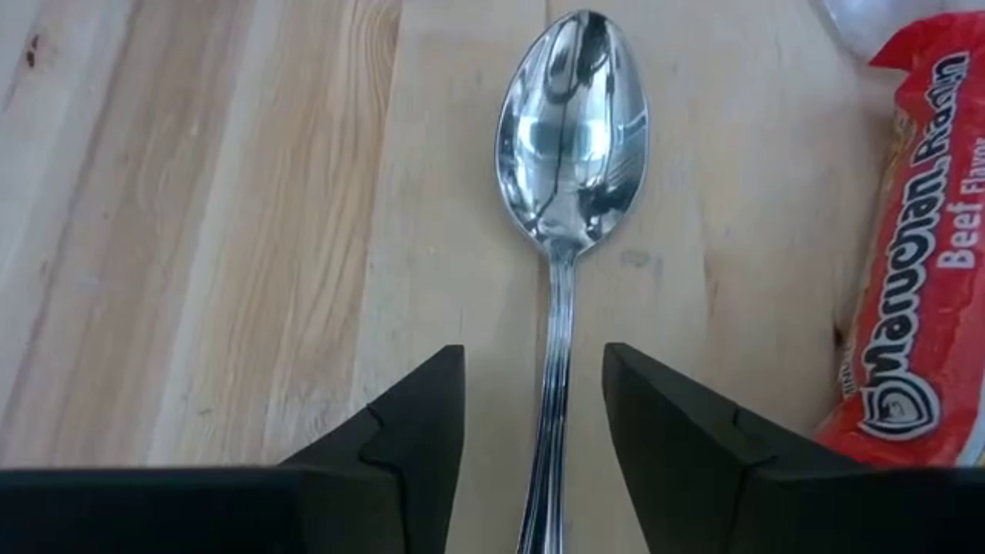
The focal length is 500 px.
whats the distance to the spoon seen at (568, 170) from the gripper fingers
a. 0.7 centimeters
b. 2.5 centimeters
c. 1.3 centimeters
d. 4.6 centimeters
Answer: d
